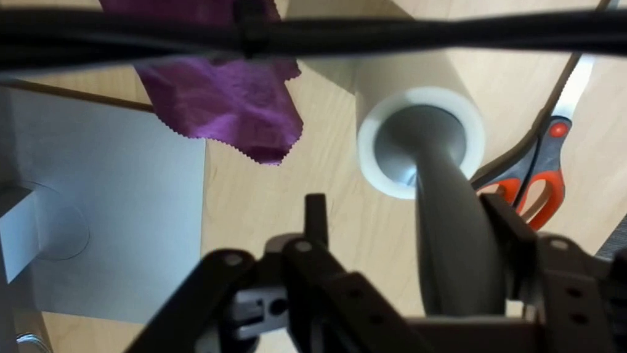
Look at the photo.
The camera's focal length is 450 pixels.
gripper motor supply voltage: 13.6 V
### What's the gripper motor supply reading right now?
The gripper motor supply is reading 13.6 V.

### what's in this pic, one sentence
A wrist camera view of a white cylinder, a purple cloth, a pair of scissors and a flat grey panel, with black gripper hardware in the foreground.

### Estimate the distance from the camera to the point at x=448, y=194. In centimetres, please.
16.6 centimetres

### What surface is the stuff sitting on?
Light wood-look surface

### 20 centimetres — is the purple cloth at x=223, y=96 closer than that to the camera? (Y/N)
N

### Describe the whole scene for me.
The view looks down past black gripper parts and a dark cable at a light wood-look surface. A white cylinder with a grey inside stands near the middle, with a purple cloth with zigzag edges to its upper left and orange and dark-handled scissors to its right. A flat grey panel with a small box-like shape on it is on the left.

